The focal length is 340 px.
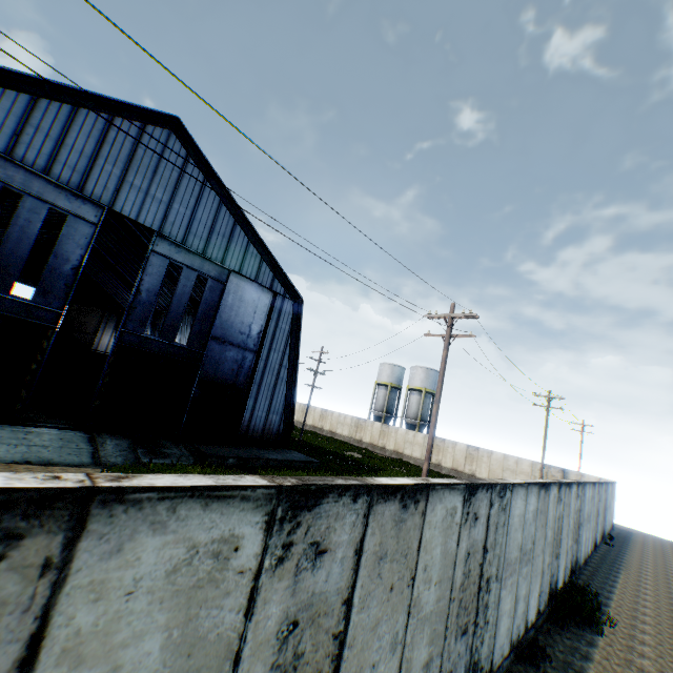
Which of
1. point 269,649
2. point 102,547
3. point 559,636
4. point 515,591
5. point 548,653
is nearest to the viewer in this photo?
point 102,547

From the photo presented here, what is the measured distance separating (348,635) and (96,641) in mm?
2346

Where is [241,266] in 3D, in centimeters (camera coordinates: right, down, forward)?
(-620, -455, 2191)

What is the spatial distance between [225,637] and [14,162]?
1958 centimetres

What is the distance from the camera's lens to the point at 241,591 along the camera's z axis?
2312 millimetres

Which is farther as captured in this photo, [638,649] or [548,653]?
[638,649]

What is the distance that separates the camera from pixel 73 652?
1640mm

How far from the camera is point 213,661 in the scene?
7.15 ft

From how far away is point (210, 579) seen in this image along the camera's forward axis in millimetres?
2148

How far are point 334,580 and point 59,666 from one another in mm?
2012

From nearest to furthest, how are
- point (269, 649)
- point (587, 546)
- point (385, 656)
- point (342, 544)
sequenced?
point (269, 649) < point (342, 544) < point (385, 656) < point (587, 546)

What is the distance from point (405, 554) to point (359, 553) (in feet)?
3.09

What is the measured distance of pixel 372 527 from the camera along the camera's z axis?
3.39 meters

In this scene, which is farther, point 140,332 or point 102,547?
point 140,332

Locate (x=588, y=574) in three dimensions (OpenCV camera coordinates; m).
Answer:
(10.88, 10.29, 14.53)

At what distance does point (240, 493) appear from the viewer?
7.50 ft

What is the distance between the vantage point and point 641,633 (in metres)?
10.2

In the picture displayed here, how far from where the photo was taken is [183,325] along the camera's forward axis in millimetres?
39656

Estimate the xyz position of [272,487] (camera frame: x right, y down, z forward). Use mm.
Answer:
(-469, 1113, 2482)

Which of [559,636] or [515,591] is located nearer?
[515,591]

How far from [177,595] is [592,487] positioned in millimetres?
20435

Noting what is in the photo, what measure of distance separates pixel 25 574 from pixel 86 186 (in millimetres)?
19540

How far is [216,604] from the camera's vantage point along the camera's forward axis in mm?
2180
